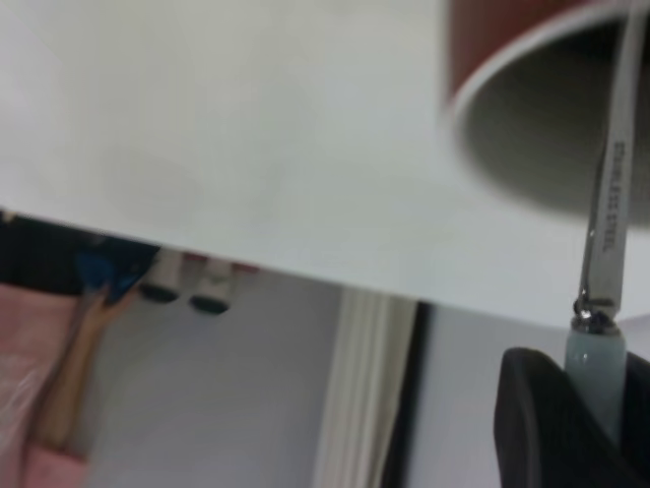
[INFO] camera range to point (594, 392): 0.101 meters
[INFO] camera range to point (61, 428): 1.466 meters
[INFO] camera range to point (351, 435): 1.214 meters
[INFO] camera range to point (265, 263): 0.620 meters
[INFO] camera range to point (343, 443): 1.219 meters
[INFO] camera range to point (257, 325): 1.554 meters
